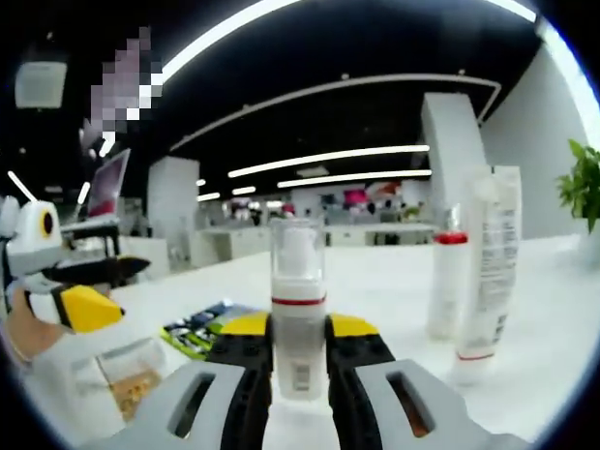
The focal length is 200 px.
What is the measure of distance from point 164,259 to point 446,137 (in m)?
3.498

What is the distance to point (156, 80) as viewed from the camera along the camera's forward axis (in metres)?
1.462

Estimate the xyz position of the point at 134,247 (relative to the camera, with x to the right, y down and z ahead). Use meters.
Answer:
(-1.471, 0.196, 1.380)

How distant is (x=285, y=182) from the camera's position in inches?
188.87

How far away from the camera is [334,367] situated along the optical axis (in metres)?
0.066

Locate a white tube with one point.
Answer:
(487, 270)

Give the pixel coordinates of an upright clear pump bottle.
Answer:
(297, 303)

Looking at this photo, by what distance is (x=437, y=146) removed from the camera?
2.052 m

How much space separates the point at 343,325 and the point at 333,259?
0.625 m

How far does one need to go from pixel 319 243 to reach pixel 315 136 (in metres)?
4.241

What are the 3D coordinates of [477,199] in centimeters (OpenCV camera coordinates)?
(12.2, -1.7, 10.1)

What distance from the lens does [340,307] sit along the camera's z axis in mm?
330

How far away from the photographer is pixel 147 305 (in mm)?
305

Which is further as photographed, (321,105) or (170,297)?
(321,105)

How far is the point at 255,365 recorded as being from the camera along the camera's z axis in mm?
63

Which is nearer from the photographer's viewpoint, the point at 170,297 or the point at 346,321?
the point at 346,321

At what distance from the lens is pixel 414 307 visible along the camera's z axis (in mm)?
285

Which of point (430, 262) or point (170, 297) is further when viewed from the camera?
point (430, 262)

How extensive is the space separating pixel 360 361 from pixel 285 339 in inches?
1.68
